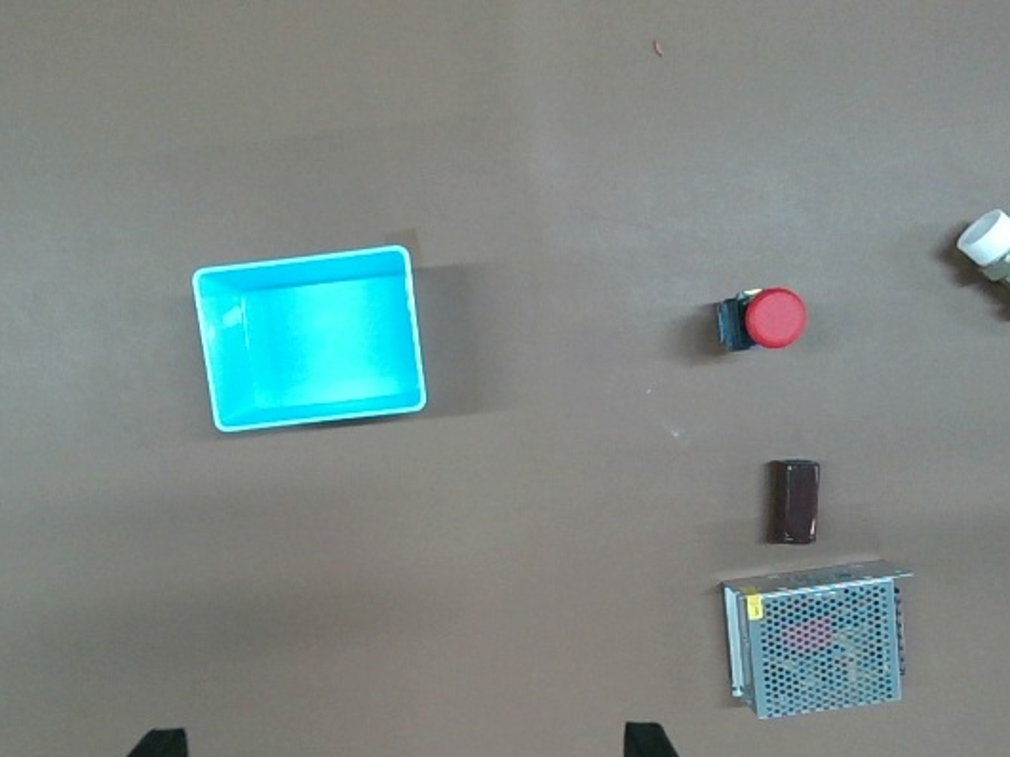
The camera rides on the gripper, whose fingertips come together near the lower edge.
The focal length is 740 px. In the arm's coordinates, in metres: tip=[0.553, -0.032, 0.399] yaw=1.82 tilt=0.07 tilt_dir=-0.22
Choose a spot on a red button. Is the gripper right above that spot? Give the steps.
Red button: pixel (775, 318)
Spot straight below the gripper: (461, 464)
Error right in the image ~ 0.207 m
Error up in the image ~ 0.104 m
Image right, in the arm's axes = (cos(yaw), sin(yaw)) = (cos(1.82), sin(1.82)) = (-0.247, 0.969)
Image up, in the arm's axes = (-sin(yaw), cos(yaw)) = (-0.969, -0.247)
Move = error right * image right + error up * image up = 0.207 * (-0.247, 0.969) + 0.104 * (-0.969, -0.247) = (-0.152, 0.175) m
Goal = tip + move = (0.553, -0.032) + (-0.152, 0.175) = (0.401, 0.143) m
Length of the move = sqrt((-0.152)**2 + 0.175**2) = 0.232 m
Lined up (within 0.02 m)? 0.232 >= 0.02, so no
